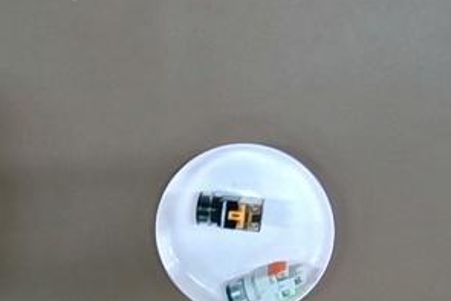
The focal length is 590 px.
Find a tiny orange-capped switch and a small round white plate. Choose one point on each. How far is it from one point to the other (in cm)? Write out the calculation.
Tiny orange-capped switch: pixel (233, 211), depth ≈ 58.9 cm
Small round white plate: pixel (300, 196), depth ≈ 61.2 cm
Difference across the image ≈ 7.0 cm
Depth difference = 61.2 - 58.9 = 2.3 cm
Distance = √(difference across the image² + depth difference²) = √(7.0² + 2.3²) = 7.4 cm
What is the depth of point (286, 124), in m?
0.605
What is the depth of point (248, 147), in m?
0.596
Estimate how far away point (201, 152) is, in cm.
61.5
